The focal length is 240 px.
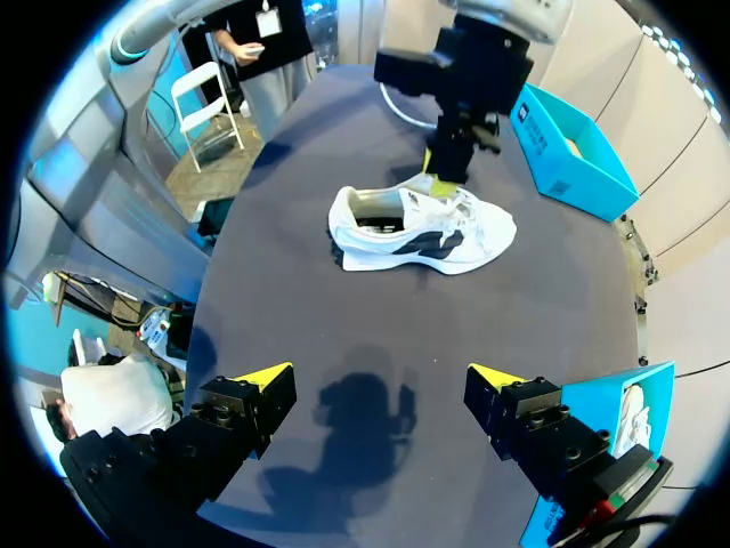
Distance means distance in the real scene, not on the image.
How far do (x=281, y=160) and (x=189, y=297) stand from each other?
0.600 metres

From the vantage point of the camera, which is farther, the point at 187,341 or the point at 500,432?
the point at 187,341

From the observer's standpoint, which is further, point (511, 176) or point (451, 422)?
point (511, 176)

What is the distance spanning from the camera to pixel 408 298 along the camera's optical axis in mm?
347

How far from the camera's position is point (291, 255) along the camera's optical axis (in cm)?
36.3

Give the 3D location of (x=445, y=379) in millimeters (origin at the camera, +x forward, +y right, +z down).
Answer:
(309, 90, 139)

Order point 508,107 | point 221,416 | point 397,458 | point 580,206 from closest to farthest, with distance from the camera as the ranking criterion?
point 221,416 → point 508,107 → point 397,458 → point 580,206

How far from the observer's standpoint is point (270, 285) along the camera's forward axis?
0.345 metres

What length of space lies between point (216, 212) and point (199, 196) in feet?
2.767

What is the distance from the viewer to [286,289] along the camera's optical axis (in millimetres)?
344

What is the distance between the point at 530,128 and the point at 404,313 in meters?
0.565

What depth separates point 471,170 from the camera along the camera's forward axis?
0.442 meters

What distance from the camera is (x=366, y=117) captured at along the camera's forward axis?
1.619 ft

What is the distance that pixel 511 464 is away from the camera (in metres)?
0.260

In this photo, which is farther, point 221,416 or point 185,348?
point 185,348

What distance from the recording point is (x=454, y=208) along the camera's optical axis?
30.1 cm

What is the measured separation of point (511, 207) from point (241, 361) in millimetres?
555

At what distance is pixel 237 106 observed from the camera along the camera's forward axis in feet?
5.388

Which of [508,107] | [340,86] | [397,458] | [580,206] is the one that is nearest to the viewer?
[508,107]

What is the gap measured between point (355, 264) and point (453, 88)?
268mm

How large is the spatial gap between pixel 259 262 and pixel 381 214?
211 mm

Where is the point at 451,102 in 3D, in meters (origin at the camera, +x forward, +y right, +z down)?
(0.137, 0.052, -0.132)

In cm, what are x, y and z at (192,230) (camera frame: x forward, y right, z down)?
(59.6, -62.1, -16.7)
